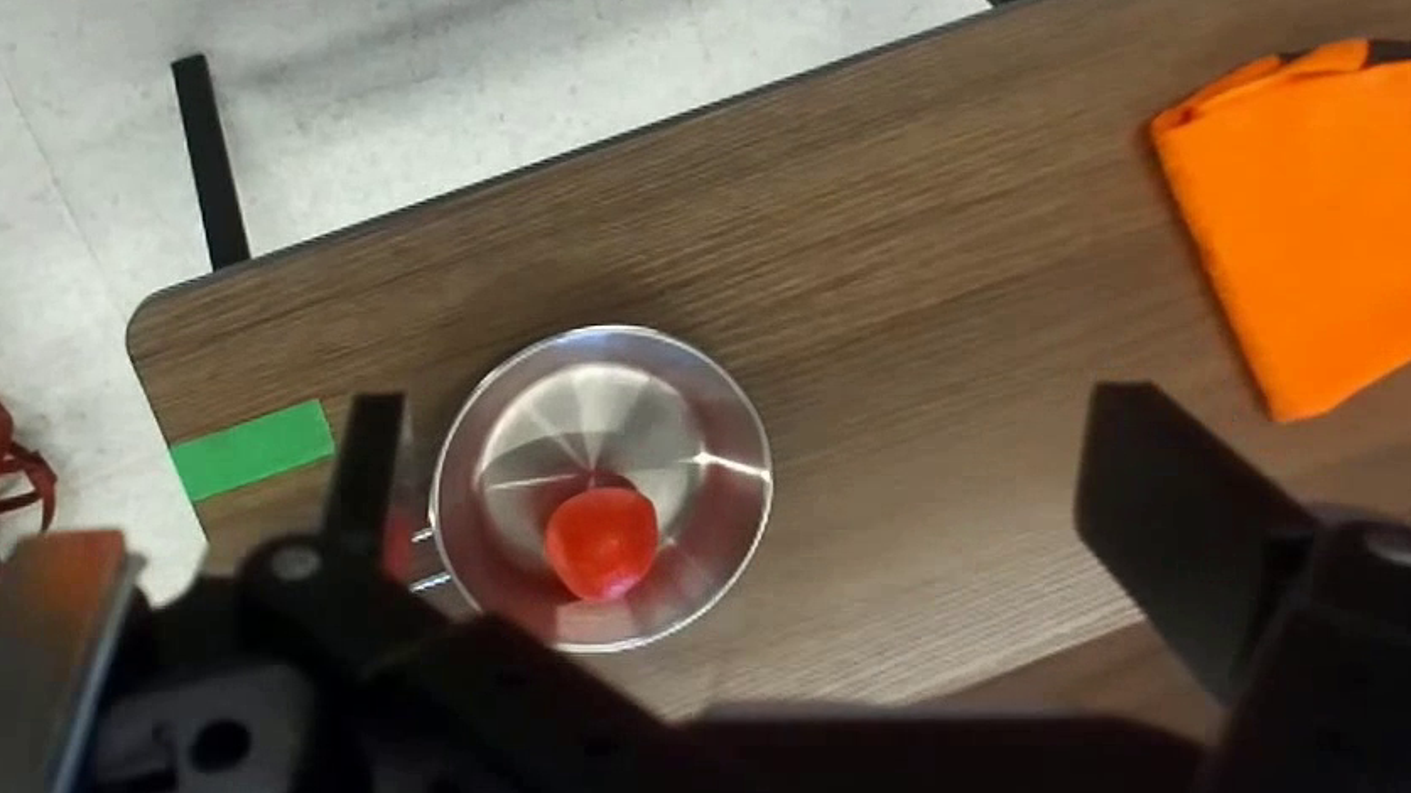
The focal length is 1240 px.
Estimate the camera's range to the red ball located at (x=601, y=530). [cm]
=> 51.1
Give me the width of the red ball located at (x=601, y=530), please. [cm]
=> 4.7
